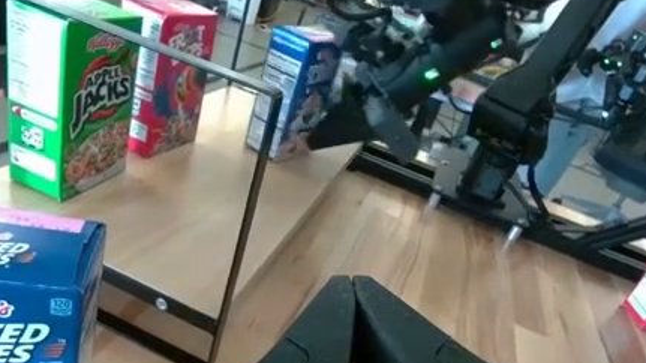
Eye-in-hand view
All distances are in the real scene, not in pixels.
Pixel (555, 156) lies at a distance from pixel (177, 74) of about 1678 mm.
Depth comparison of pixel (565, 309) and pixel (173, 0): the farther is pixel (565, 309).
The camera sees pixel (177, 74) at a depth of 402 mm.
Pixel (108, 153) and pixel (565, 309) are 449 mm apart.
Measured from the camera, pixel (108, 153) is 353 mm away.
